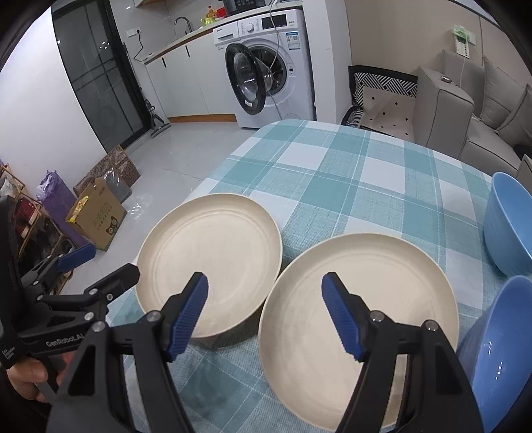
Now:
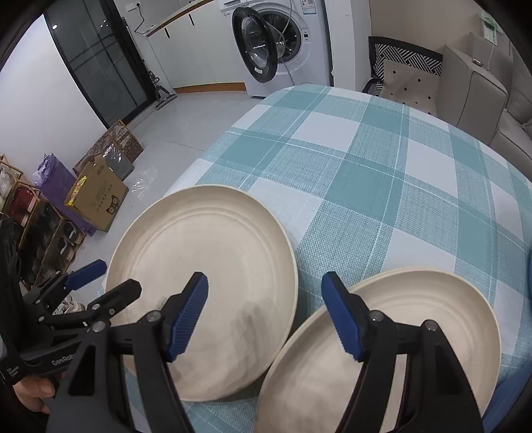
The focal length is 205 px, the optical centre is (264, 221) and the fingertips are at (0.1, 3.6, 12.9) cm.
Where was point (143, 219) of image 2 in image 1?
[164, 221]
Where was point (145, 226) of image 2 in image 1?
[165, 227]
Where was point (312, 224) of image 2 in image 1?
[291, 217]
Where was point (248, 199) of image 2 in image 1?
[249, 202]
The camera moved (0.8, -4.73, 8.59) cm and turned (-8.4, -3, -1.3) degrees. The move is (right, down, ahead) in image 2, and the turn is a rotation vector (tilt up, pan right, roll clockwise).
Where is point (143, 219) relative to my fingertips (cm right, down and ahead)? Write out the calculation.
Match in image 1: (164, 221)
Lens distortion: too large to triangulate
Estimated depth ≈ 20.2 cm
Right of the camera ≈ -13.6 cm
Down from the camera ≈ -0.3 cm
Offset = (right, down, depth) − fingertips = (-13.6, -0.3, 20.2) − (0.1, 3.6, 12.9) = (-13.7, -3.9, 7.3) cm
Between the fingers? no
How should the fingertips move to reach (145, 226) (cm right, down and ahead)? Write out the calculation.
Match in image 1: (165, 227)
Lens distortion: too large to triangulate
Estimated depth ≈ 20.4 cm
Right of the camera ≈ -13.4 cm
Down from the camera ≈ 0.5 cm
Offset = (right, down, depth) − fingertips = (-13.4, 0.5, 20.4) − (0.1, 3.6, 12.9) = (-13.5, -3.1, 7.5) cm
Between the fingers? no
